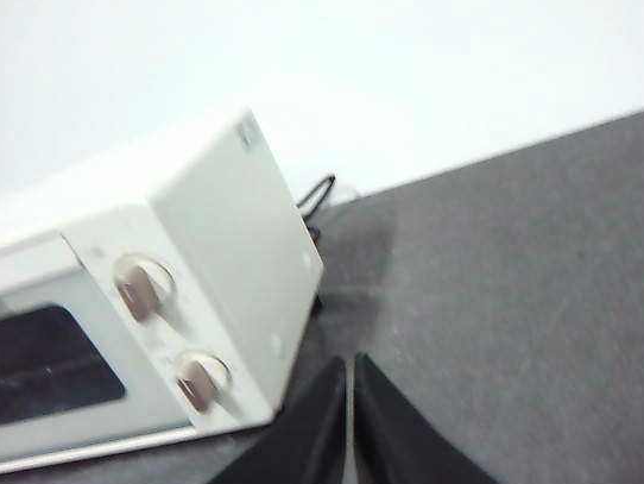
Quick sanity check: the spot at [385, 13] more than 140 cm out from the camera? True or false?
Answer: False
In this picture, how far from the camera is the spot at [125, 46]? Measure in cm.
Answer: About 71.2 cm
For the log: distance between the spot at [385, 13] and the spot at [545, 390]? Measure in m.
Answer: About 0.482 m
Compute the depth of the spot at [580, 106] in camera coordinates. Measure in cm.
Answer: About 65.5 cm
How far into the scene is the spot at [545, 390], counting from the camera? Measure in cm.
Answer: About 33.6 cm
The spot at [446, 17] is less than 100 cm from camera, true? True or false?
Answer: True
